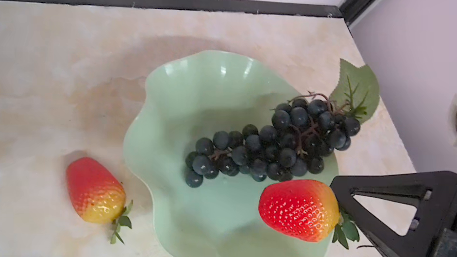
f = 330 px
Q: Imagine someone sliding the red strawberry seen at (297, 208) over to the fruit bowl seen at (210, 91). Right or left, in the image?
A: left
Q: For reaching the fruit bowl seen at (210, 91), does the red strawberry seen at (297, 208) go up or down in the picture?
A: up
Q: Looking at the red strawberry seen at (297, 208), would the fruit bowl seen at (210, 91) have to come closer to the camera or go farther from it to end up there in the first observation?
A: closer
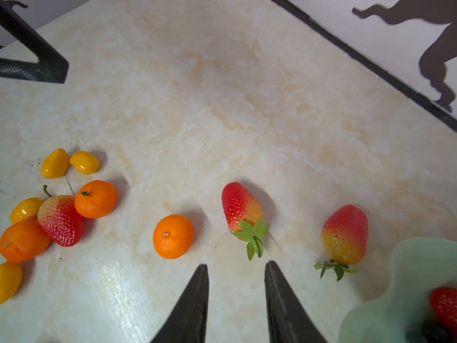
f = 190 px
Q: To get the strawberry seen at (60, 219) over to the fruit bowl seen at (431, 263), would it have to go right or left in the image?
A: right
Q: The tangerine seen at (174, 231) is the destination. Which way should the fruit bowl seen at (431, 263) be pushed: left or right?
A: left
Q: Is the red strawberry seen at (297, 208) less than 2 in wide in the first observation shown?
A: yes
